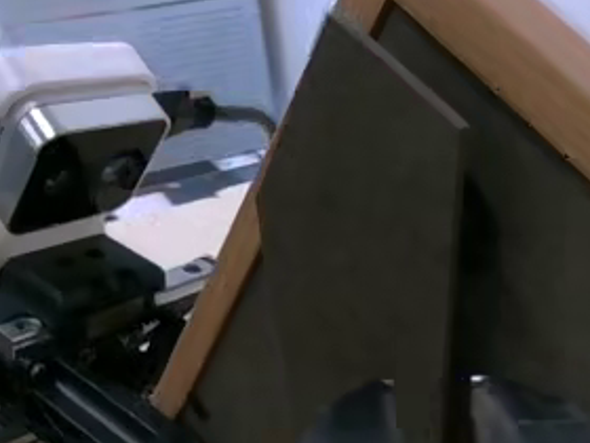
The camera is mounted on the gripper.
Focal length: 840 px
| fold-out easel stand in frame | true |
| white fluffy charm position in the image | not in view |
